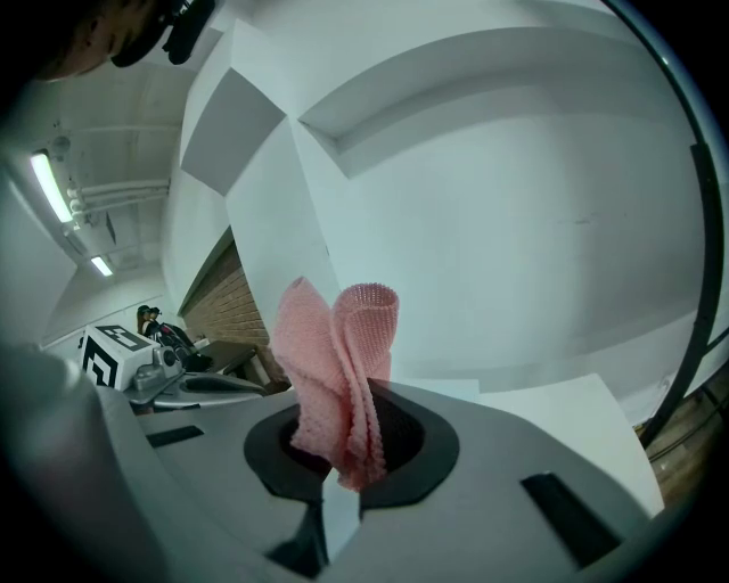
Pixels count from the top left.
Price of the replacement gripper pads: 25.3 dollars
the depth at the spot at pixel column 267, row 303?

52.1 centimeters.

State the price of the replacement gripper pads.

The replacement gripper pads cost 25.3 dollars.

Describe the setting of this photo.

It is an indoor room with white walls, a section of brick wall and ceiling lights.

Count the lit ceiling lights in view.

Two lit lights

Does the camera see the spot at pixel column 427, row 323 from a shorter distance than the cloth at column 342, row 354?

No.

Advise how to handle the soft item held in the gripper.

Keep a gentle but steady grip on the folded fabric so it doesn't slip out or snag.

